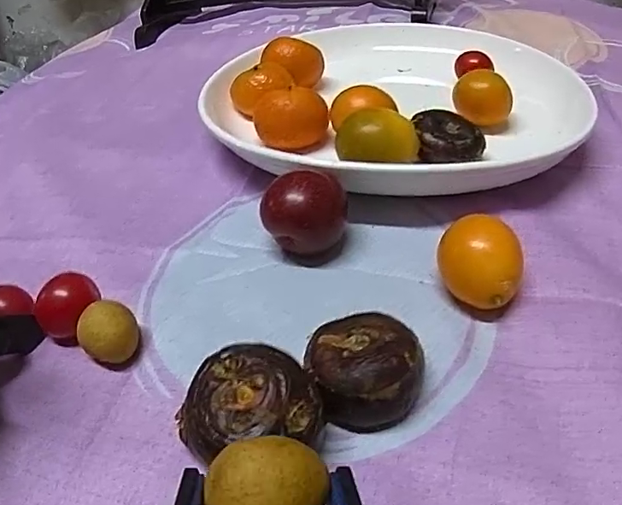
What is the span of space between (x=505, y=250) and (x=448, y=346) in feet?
0.142

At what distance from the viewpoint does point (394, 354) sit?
0.165 m

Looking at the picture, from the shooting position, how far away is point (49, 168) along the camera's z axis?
0.355 meters

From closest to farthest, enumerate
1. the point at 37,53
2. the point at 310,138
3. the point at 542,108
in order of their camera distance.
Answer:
the point at 310,138 → the point at 542,108 → the point at 37,53

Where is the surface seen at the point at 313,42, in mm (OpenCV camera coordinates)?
(5, -178, 418)

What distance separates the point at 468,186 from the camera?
245mm

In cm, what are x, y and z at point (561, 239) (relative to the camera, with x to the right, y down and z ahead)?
(12.0, -1.0, 23.3)

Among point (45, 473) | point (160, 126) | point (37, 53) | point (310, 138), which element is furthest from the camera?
point (37, 53)

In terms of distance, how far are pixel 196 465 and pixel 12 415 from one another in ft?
0.293

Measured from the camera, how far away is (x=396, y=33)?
16.54 inches

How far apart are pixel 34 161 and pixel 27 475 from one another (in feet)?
0.929

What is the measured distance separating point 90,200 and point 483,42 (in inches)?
12.61

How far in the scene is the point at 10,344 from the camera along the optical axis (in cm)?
19.7

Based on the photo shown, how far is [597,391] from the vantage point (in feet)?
0.542

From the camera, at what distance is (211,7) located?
68.7 centimetres

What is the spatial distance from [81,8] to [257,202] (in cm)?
141.5

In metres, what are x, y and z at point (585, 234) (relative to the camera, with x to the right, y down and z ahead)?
(0.136, -0.014, 0.237)

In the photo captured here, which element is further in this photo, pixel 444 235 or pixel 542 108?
pixel 542 108

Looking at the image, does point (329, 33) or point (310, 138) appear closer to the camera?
point (310, 138)

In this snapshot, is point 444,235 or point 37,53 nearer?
point 444,235

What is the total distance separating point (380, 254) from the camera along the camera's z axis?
0.240 m

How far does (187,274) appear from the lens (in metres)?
0.242

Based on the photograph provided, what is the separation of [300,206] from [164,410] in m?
0.101
